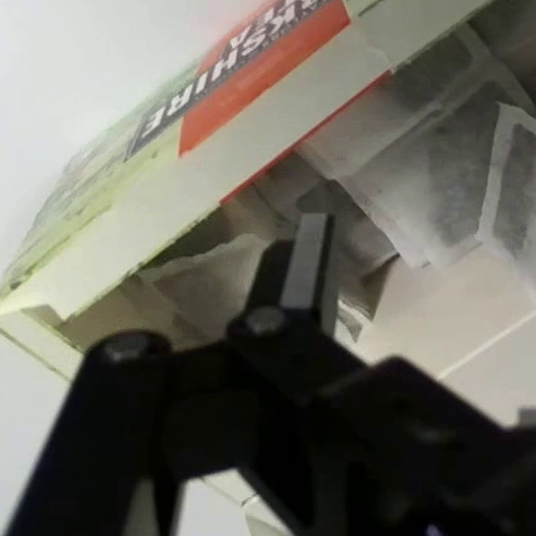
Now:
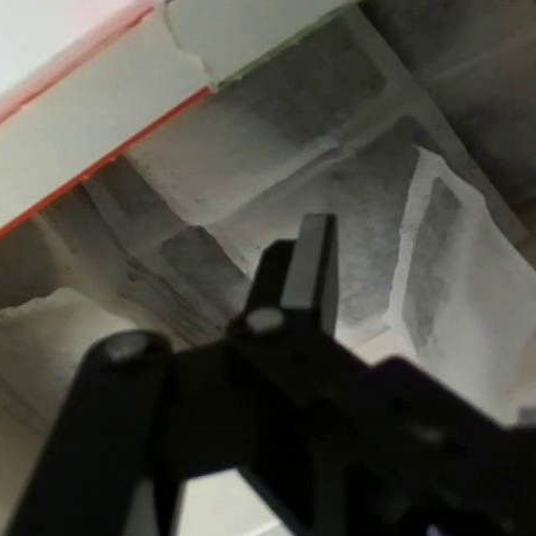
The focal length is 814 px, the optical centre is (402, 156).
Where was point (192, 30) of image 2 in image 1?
[379, 33]
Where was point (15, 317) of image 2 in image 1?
[201, 262]
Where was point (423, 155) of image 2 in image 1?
[503, 108]
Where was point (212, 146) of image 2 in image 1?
[349, 116]
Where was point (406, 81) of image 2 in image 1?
[486, 55]
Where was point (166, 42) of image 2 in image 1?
[360, 43]
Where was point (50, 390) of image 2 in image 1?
[225, 318]
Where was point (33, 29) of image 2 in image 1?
[166, 38]
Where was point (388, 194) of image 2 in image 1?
[478, 141]
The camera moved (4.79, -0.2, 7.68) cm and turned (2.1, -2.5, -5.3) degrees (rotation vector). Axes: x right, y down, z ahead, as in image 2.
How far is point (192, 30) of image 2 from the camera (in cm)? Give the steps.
Match in image 1: (379, 33)
Lens distortion: small
With the camera's turn undone = (379, 33) rotated by (-2.1, 2.5, 5.3) degrees = (425, 63)
Shift in x = 425 − 192 = 233 px
Pixels from centre = 425 − 402 = 23 px
Depth = (focal length × move right − pixels from centre × move ahead) ÷ shift = (814 × 4.79 − 23 × 7.68) ÷ 233 = (3899.06 − 176.64) ÷ 233 = 3722.42 ÷ 233 = 16.0 cm
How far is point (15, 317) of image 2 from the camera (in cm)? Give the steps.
Match in image 1: (201, 262)
Lens distortion: small
With the camera's turn undone = (201, 262) rotated by (-2.1, 2.5, 5.3) degrees = (227, 274)
Shift in x = 227 − 15 = 212 px
Pixels from centre = 227 − 402 = -175 px
Depth = (focal length × move right − pixels from centre × move ahead) ÷ shift = (814 × 4.79 − (-175) × 7.68) ÷ 212 = (3899.06 − (-1344)) ÷ 212 = 5243.06 ÷ 212 = 24.7 cm
